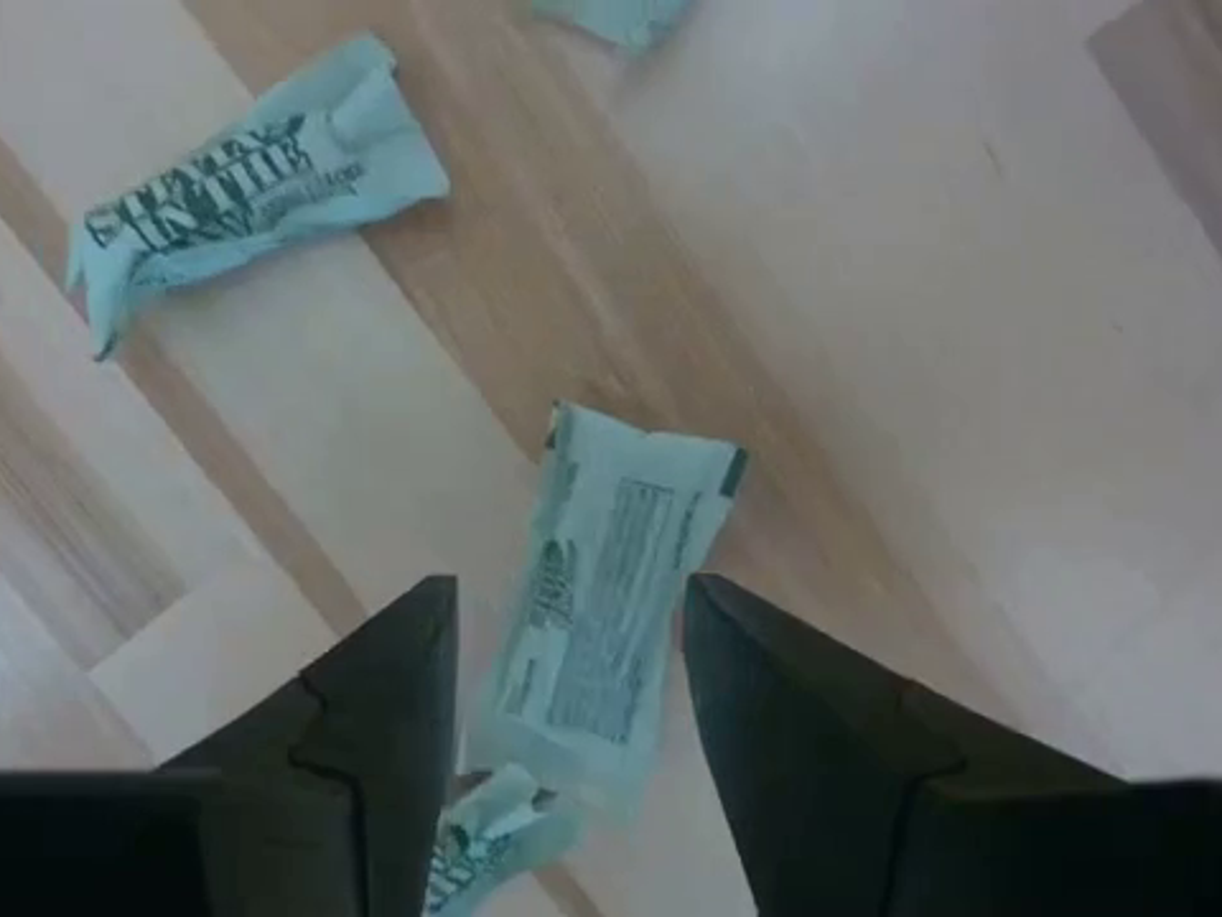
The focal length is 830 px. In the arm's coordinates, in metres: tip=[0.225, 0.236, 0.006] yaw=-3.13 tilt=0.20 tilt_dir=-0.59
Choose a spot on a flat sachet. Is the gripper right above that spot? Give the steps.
Flat sachet: pixel (607, 612)
Going straight down, the gripper lands at: (581, 569)
Gap right in the image ≈ 0.004 m
Gap up in the image ≈ -0.007 m
Image right, in the arm's axes = (cos(yaw), sin(yaw)) = (cos(-3.13), sin(-3.13)) = (-1.000, -0.012)
Image up, in the arm's axes = (-sin(yaw), cos(yaw)) = (0.012, -1.000)
Move = gap right × image right + gap up × image up = 0.004 × (-1.000, -0.012) + (-0.007) × (0.012, -1.000) = (-0.004, 0.007) m
Target = tip + move = (0.225, 0.236) + (-0.004, 0.007) = (0.221, 0.243) m
Distance to move = √((-0.004)² + 0.007²) = 0.008 m
Lined up (within 0.02 m)? 0.008 < 0.02, so yes
